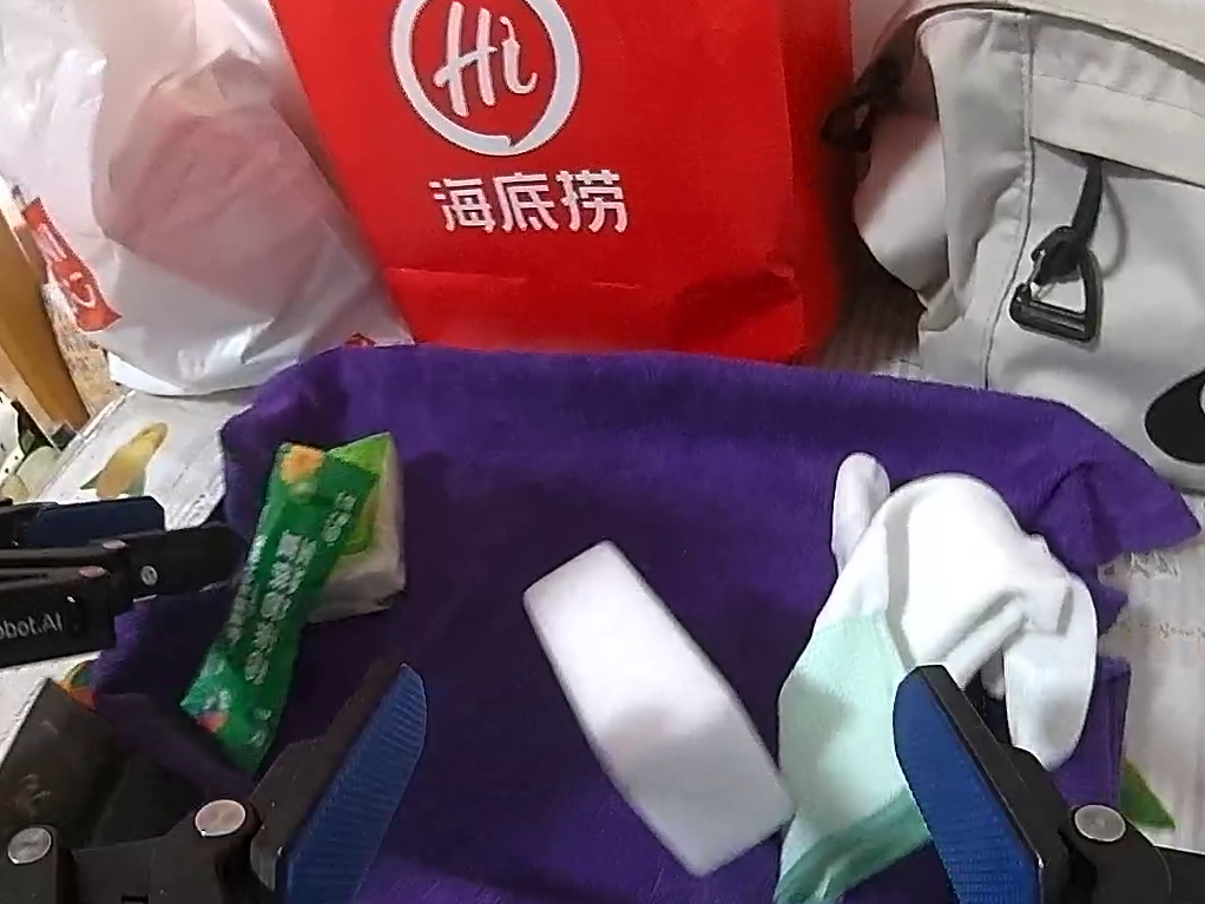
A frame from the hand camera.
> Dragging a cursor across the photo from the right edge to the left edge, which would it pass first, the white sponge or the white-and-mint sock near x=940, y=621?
the white-and-mint sock
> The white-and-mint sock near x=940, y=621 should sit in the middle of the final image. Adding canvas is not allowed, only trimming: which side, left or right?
left
